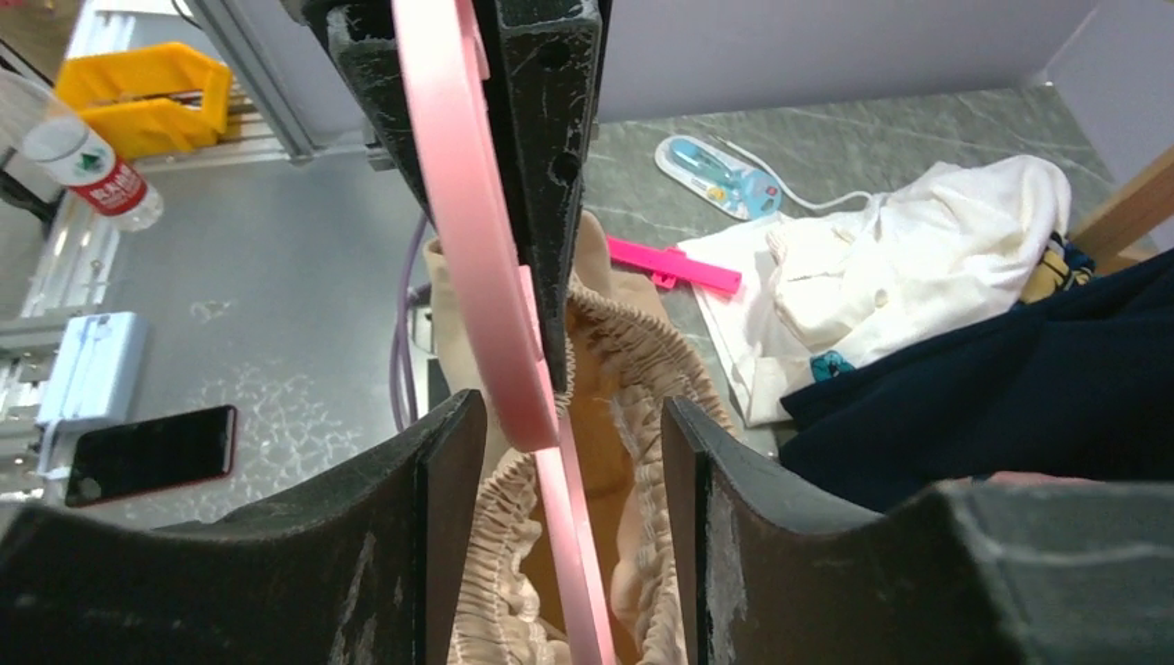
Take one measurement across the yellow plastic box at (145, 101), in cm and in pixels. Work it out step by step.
Actual size ≈ 13.6 cm
Endpoints: (138, 49), (153, 156)
Size in the image = √((153 − 138)² + (156 − 49)²) = 108 px
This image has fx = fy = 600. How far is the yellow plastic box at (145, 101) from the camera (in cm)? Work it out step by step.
Depth = focal length × actual size / size in the image = 600 × 13.6 / 108 = 75.6 cm
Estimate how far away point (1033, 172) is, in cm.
57.9
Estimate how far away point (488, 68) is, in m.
0.146
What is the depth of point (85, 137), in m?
0.617
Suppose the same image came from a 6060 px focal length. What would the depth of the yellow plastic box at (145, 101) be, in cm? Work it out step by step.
Depth = focal length × actual size / size in the image = 6060 × 13.6 / 108 = 763.1 cm
